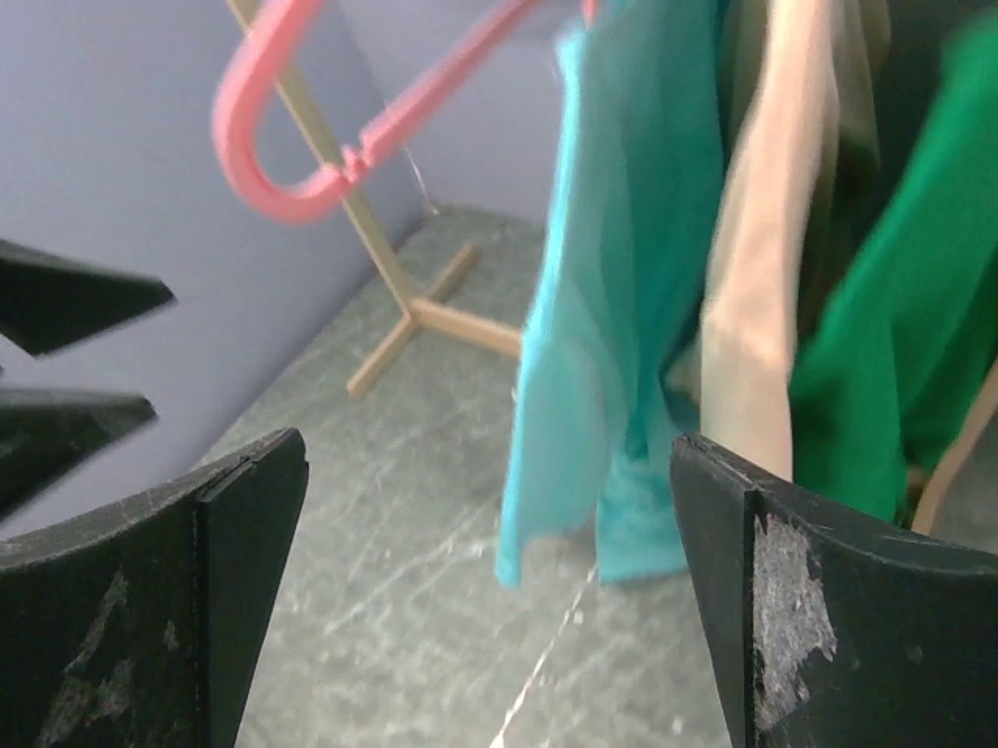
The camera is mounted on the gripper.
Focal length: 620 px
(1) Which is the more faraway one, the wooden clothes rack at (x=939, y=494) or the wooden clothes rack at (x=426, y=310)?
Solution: the wooden clothes rack at (x=426, y=310)
